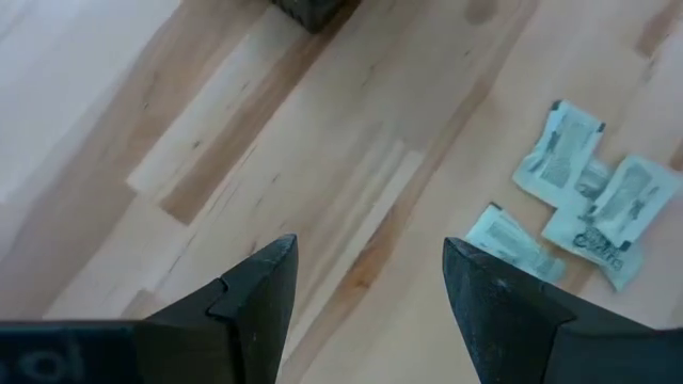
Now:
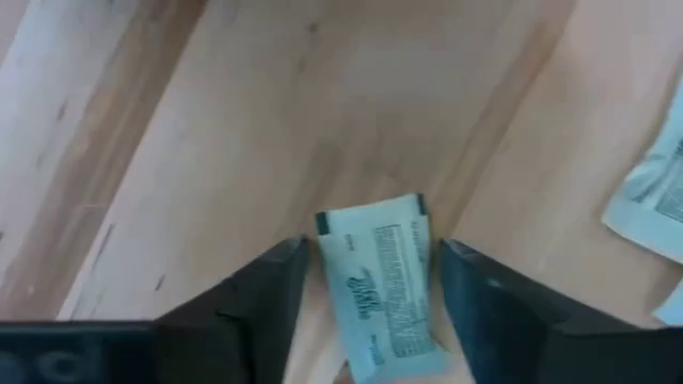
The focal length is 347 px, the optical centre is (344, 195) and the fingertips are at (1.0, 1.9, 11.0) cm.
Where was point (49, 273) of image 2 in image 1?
[217, 164]
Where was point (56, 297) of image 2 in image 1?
[216, 177]
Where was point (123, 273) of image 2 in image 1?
[254, 170]
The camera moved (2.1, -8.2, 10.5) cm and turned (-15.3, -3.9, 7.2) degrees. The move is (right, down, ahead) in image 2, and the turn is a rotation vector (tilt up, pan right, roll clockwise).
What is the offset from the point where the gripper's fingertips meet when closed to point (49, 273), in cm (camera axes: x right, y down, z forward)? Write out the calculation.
Match in image 1: (217, 164)
Lens distortion: small
With the camera's turn undone = (217, 164) rotated by (15.3, 3.9, -7.2) degrees = (228, 84)
Shift in y = 84 - 273 = -189 px
Pixels from centre = 84 - 195 = -111 px
Depth = (focal length * move down - pixels from centre * move ahead) / shift = (347 * (-8.2) - (-111) * 10.5) / (-189) = (-2845.4 - (-1165.5)) / (-189) = -1679.9 / (-189) = 8.9 cm
Right of the camera = (x - centre x) * depth / focal length = (49 - 344) * 8.9 / 347 = -7.6 cm
Down from the camera = (y - centre y) * depth / focal length = (273 - 195) * 8.9 / 347 = 2.0 cm
Offset = (right, down, depth) - fingertips = (-7.6, 2.0, 8.9) - (1.0, 1.9, 11.0) = (-8.6, 0.1, -2.1) cm
Between the fingers? no
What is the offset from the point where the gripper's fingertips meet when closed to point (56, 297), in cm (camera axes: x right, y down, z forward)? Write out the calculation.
Match in image 1: (216, 177)
Lens distortion: small
With the camera's turn undone = (216, 177) rotated by (15.3, 3.9, -7.2) degrees = (230, 98)
Shift in y = 98 - 297 = -199 px
Pixels from centre = 98 - 195 = -97 px
Depth = (focal length * move down - pixels from centre * move ahead) / shift = (347 * (-8.2) - (-97) * 10.5) / (-199) = (-2845.4 - (-1018.5)) / (-199) = -1826.9 / (-199) = 9.2 cm
Right of the camera = (x - centre x) * depth / focal length = (56 - 344) * 9.2 / 347 = -7.6 cm
Down from the camera = (y - centre y) * depth / focal length = (297 - 195) * 9.2 / 347 = 2.7 cm
Offset = (right, down, depth) - fingertips = (-7.6, 2.7, 9.2) - (1.0, 1.9, 11.0) = (-8.6, 0.8, -1.8) cm
Between the fingers? no
